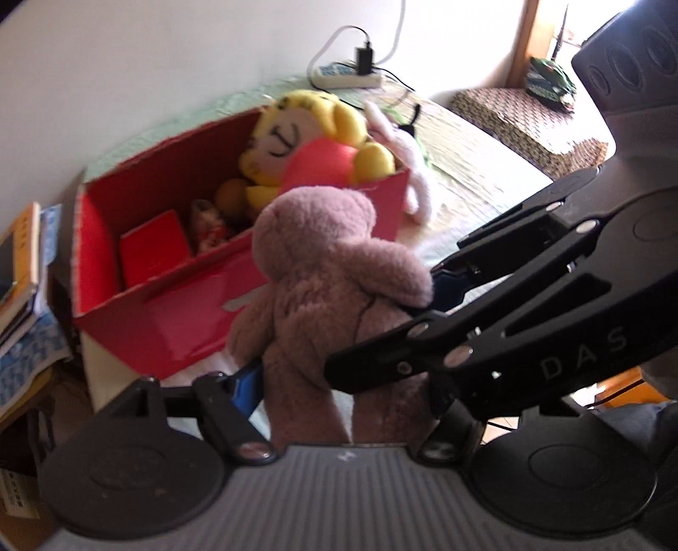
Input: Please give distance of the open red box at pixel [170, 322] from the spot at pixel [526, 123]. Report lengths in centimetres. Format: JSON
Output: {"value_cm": 122.2}
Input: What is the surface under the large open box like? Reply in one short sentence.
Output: The box sits on a surface covered with a pale cloth.
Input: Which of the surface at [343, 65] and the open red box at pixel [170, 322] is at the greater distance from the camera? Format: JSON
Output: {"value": "surface at [343, 65]"}
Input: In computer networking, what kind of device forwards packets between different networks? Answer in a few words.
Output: A router
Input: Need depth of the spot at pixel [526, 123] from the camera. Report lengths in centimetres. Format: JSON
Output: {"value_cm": 92.1}
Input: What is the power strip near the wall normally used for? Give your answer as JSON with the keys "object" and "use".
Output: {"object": "power strip", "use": "supplying electricity to several plugged-in devices"}
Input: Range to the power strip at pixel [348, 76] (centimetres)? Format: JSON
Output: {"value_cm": 62.9}
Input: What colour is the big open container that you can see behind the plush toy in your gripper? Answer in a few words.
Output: Red
